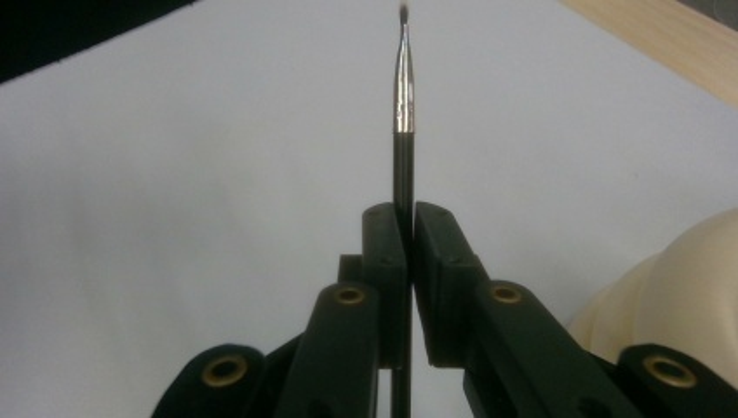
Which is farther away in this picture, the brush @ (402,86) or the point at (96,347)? Farther: the point at (96,347)
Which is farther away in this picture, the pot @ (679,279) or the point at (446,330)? Farther: the pot @ (679,279)
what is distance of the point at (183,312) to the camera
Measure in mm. About 214 mm.
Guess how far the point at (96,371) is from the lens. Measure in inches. 8.0 in.
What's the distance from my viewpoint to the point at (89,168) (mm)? Close to 271 mm.
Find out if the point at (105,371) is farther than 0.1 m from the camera Yep
